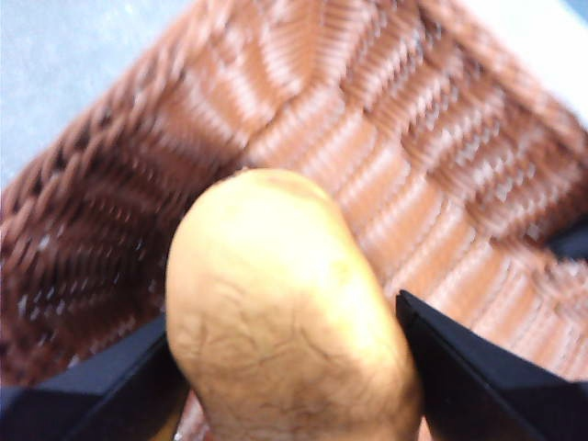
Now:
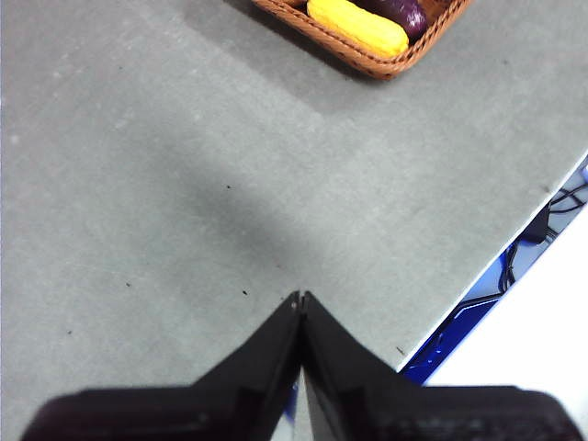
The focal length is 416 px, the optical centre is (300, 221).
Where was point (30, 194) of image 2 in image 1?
out of view
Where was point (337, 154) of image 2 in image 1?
out of view
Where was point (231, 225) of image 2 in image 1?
out of view
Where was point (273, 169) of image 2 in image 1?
out of view
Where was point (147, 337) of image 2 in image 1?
out of view
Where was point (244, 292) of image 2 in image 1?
out of view
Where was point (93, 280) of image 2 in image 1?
out of view
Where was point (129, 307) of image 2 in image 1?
out of view
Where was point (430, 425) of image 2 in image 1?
on the gripper
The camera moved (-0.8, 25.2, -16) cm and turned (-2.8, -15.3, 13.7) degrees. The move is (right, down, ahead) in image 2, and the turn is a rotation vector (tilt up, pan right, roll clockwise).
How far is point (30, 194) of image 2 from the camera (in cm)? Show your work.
Match in image 1: out of view, so can't triangulate
Depth by eye ≈ 48.8 cm
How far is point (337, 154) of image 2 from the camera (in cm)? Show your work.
Match in image 1: out of view, so can't triangulate
Depth by eye ≈ 45.5 cm
